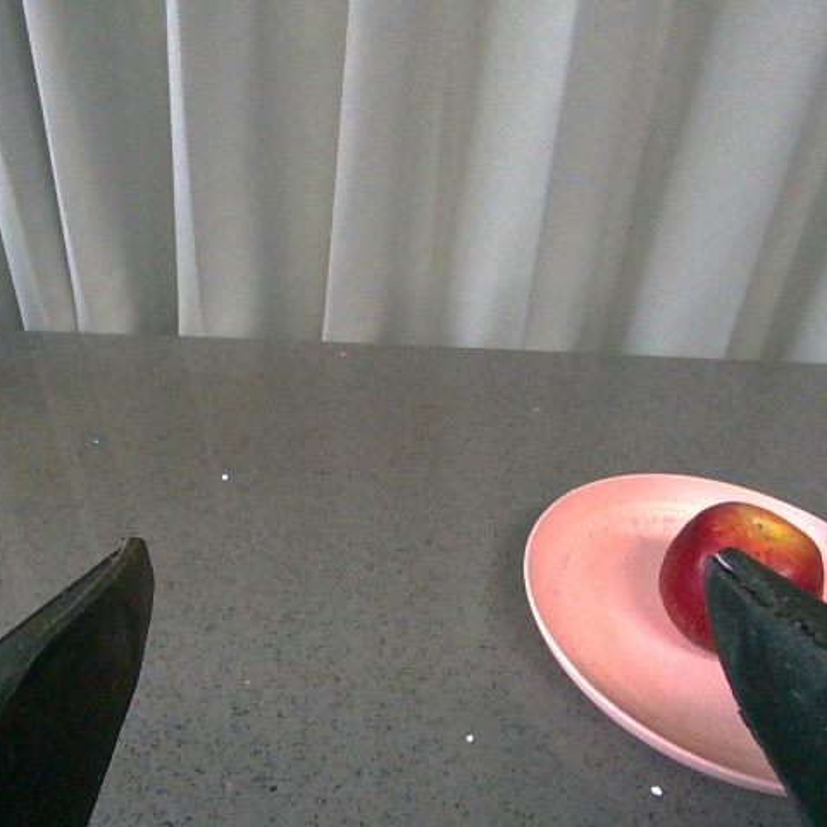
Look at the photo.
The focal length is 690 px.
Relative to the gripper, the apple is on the right.
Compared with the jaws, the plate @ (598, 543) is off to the right.
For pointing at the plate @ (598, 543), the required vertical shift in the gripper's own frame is down.
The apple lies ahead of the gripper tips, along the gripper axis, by 21.1 cm.
